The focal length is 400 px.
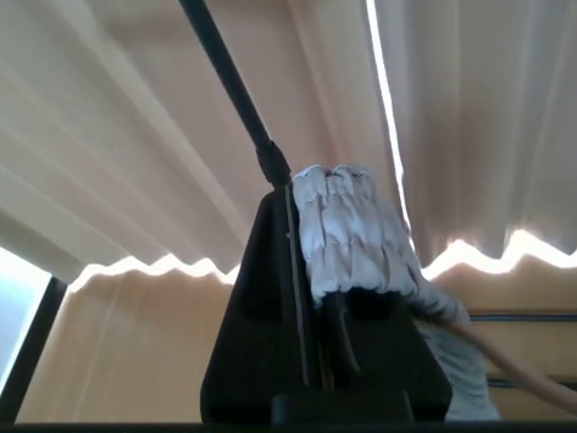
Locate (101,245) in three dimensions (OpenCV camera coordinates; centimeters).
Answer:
(-66.1, 10.4, 136.7)

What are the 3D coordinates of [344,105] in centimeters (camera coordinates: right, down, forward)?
(10.1, -20.1, 72.4)

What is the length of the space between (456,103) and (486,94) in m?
0.046

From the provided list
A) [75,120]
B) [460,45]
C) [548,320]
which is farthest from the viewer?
[548,320]

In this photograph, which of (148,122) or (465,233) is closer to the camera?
(148,122)

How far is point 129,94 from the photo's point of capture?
28.58 inches

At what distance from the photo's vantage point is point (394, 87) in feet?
2.145

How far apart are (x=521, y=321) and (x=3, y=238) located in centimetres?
157.9

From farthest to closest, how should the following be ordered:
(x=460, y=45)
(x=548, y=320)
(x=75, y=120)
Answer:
(x=548, y=320) > (x=75, y=120) > (x=460, y=45)

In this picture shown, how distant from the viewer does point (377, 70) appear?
0.635 m

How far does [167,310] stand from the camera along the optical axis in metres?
1.435

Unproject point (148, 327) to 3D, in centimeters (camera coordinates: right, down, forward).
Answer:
(-51.5, 40.8, 142.1)

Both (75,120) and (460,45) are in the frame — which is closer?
(460,45)

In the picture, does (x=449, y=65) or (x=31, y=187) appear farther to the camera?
(x=31, y=187)

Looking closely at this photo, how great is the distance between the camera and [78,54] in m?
0.661

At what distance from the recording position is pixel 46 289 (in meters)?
1.556

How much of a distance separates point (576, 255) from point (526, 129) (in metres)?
0.547

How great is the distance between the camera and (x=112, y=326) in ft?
4.825

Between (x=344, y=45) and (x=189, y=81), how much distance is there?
278mm

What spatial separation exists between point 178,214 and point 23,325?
924 mm

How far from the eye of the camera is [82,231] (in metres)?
1.276

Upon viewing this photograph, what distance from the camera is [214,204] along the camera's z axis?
103.3cm

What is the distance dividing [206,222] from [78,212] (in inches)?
15.81
